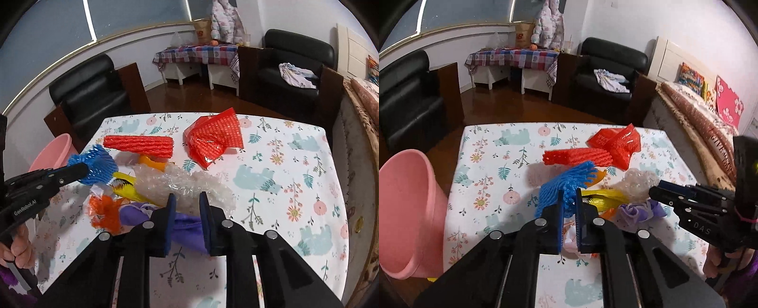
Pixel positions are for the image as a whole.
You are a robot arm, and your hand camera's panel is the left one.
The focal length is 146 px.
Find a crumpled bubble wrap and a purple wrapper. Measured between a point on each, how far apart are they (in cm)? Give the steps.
Crumpled bubble wrap: pixel (185, 185), depth ≈ 13.5 cm
Purple wrapper: pixel (187, 227), depth ≈ 12.2 cm
Offset in the image plane ≈ 3.8 cm
Depth offset = 13.5 - 12.2 = 1.3 cm
Total distance = √(offset in the image plane² + depth offset²) = √(3.8² + 1.3²) = 4.0 cm
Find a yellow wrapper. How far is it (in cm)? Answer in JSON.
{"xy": [125, 187], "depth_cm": 17.0}
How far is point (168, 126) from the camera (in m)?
0.272
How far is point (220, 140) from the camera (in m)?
0.188
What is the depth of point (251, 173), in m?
0.177
